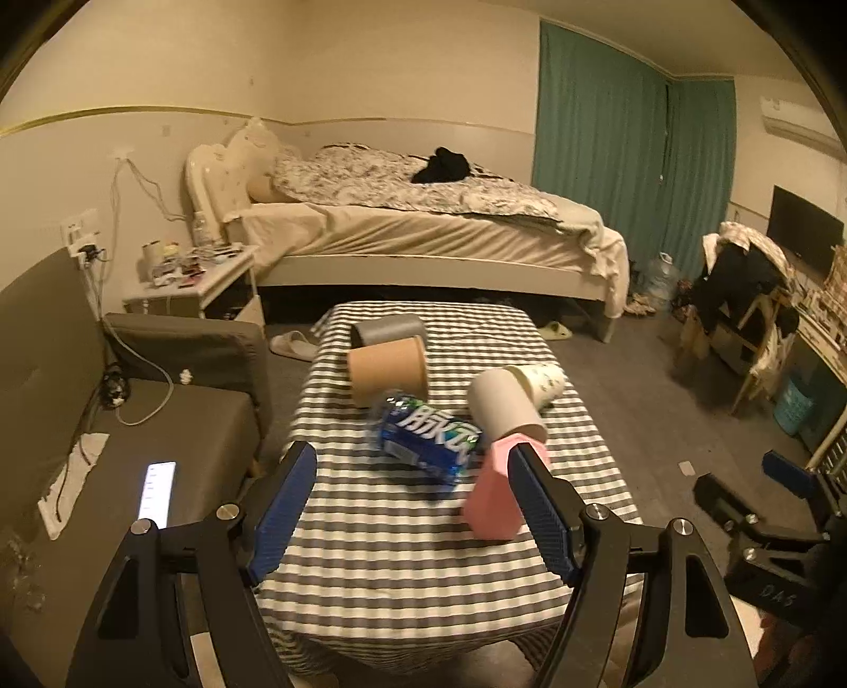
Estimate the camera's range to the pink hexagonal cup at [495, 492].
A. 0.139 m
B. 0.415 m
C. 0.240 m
C
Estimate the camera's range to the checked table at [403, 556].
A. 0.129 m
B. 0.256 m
B
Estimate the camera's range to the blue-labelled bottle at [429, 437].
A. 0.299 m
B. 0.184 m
A
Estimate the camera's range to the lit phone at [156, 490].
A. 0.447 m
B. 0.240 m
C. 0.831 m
A
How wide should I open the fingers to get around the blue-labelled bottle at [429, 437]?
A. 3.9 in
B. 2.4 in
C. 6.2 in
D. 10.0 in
B
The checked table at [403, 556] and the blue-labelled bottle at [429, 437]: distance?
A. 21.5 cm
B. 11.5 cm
B
